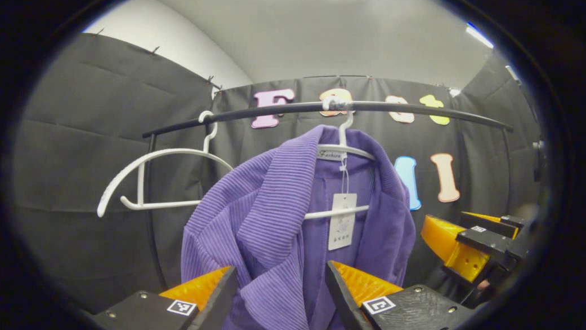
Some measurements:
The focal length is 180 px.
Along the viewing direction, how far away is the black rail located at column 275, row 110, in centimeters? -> 30.2
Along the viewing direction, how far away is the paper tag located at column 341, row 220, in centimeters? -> 24.8
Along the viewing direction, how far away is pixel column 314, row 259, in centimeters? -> 22.1
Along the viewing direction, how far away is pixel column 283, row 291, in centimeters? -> 12.1
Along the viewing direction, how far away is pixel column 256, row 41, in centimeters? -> 175.7
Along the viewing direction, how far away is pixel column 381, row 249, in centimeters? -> 23.0
